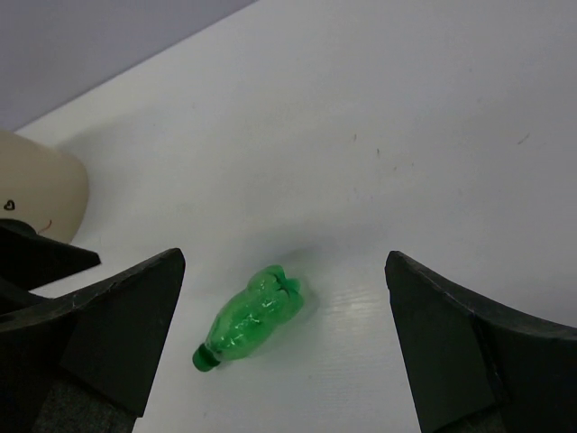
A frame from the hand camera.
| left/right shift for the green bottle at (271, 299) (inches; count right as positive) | -0.8 |
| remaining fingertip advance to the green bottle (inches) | 3.4 |
